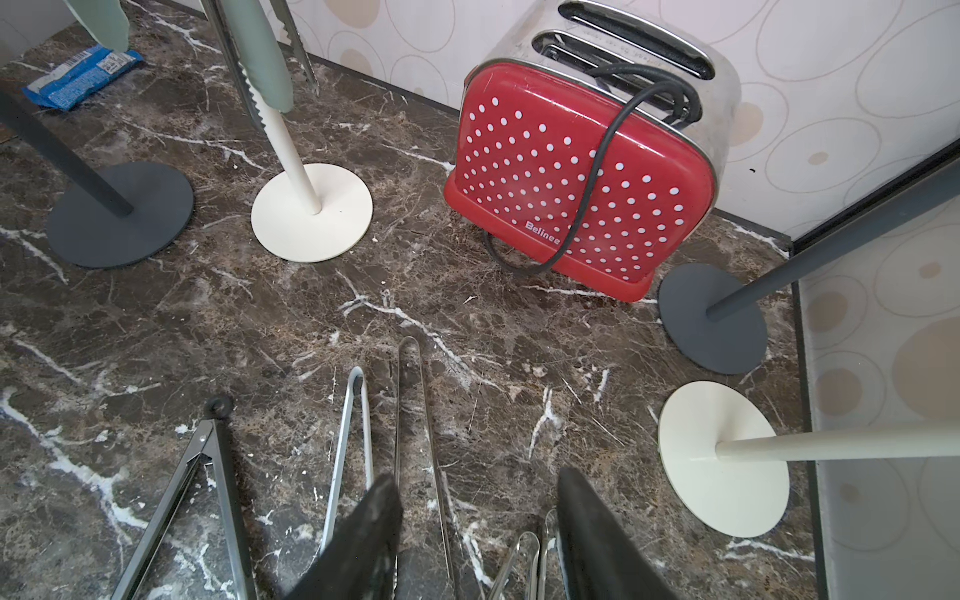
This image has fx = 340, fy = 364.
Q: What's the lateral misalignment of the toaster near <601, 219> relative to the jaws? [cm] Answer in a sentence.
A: Seen from the wrist camera, the toaster near <601, 219> is offset from the fingertips by 11.7 cm right.
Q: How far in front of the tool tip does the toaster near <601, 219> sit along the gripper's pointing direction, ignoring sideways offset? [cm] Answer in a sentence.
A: Along the gripper's pointing direction, the toaster near <601, 219> lies ahead of the fingertips by 26.2 cm.
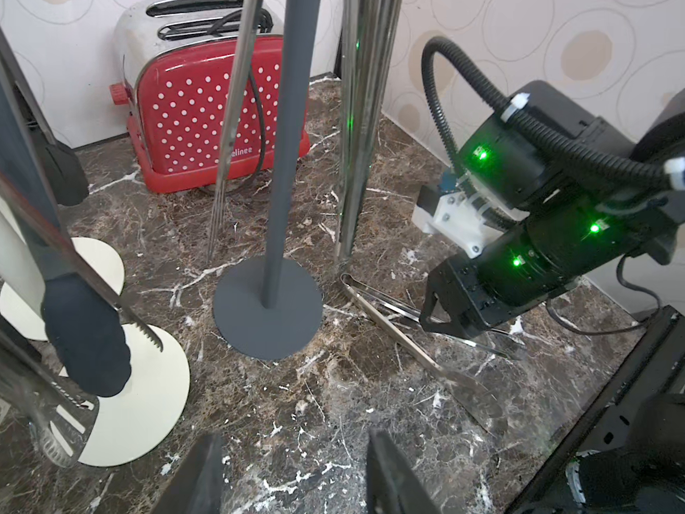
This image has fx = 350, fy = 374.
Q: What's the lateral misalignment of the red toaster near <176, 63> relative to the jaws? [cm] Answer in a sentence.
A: Seen from the wrist camera, the red toaster near <176, 63> is offset from the fingertips by 13.7 cm left.
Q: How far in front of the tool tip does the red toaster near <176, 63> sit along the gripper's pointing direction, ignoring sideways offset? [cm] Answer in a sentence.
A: Along the gripper's pointing direction, the red toaster near <176, 63> lies ahead of the fingertips by 40.4 cm.
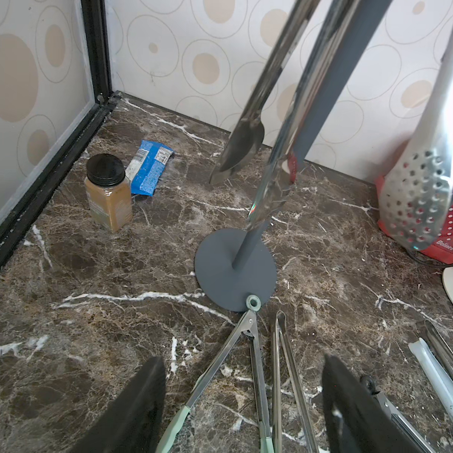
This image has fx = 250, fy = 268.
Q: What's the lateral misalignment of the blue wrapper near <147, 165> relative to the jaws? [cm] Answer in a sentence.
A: Seen from the wrist camera, the blue wrapper near <147, 165> is offset from the fingertips by 17.2 cm left.
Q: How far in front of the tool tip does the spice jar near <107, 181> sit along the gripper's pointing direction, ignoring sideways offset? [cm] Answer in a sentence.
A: Along the gripper's pointing direction, the spice jar near <107, 181> lies ahead of the fingertips by 23.7 cm.
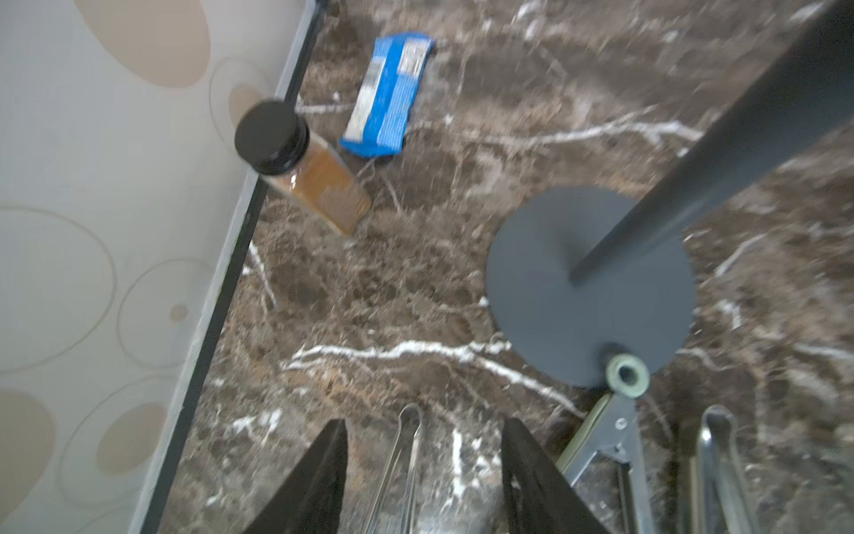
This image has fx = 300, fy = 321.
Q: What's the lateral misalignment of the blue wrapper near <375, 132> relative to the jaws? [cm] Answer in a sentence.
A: Seen from the wrist camera, the blue wrapper near <375, 132> is offset from the fingertips by 4.4 cm left.
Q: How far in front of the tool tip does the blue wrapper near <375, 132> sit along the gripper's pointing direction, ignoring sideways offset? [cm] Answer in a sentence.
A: Along the gripper's pointing direction, the blue wrapper near <375, 132> lies ahead of the fingertips by 23.5 cm.
